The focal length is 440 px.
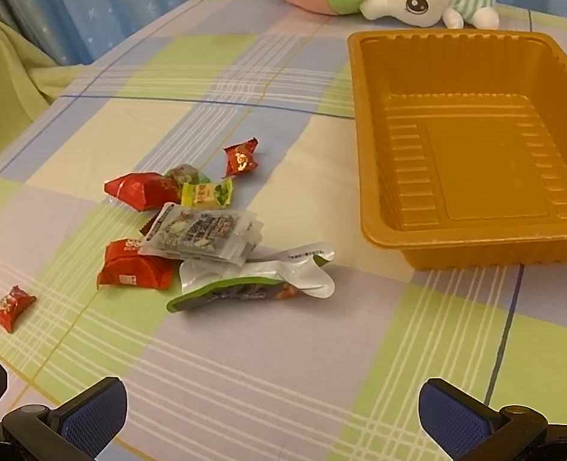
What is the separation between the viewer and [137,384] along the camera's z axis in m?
0.275

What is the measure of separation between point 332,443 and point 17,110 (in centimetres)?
146.4

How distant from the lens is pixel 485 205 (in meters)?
0.324

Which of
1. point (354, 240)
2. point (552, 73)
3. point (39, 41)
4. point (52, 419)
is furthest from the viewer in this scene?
point (39, 41)

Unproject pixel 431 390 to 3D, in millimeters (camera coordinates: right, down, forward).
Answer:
(44, 47, 123)

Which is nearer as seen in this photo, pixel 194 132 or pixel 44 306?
pixel 44 306

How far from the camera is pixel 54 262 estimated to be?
0.369 m

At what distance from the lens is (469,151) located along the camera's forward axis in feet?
1.206

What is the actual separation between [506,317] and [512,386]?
0.160 ft

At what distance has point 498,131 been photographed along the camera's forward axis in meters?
0.379

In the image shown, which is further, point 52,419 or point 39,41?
point 39,41

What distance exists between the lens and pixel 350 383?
25.3 cm

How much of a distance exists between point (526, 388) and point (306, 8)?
59.3cm

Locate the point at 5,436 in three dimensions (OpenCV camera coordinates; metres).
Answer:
(-0.055, 0.040, 0.070)

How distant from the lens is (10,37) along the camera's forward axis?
1.172 m

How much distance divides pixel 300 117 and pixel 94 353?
0.293 m

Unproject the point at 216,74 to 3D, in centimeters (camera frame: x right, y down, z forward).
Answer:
(-8.4, -19.8, 54.1)

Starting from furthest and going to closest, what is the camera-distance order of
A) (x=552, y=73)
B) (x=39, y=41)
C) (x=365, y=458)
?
(x=39, y=41)
(x=552, y=73)
(x=365, y=458)

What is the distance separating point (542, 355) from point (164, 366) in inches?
9.67

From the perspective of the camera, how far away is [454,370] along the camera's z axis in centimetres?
24.6

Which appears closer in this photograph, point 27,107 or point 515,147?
point 515,147

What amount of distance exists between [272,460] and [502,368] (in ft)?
0.483

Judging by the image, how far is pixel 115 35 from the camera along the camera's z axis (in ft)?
3.911
